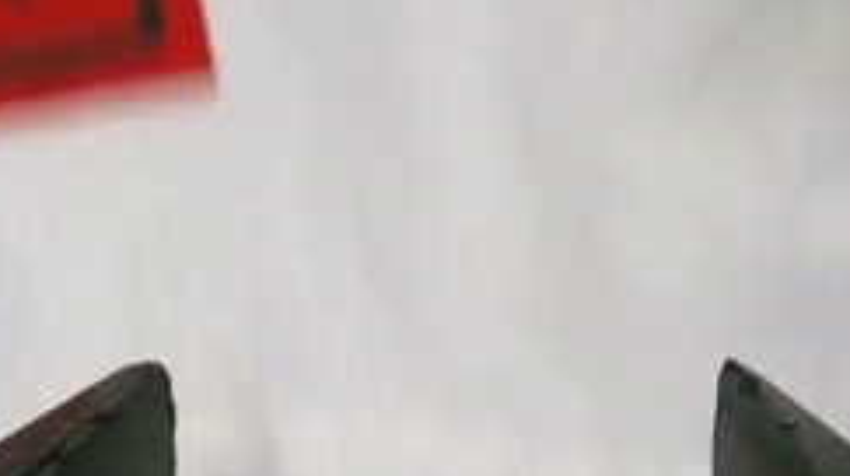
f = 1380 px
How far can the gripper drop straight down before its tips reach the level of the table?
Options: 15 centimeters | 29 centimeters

15 centimeters

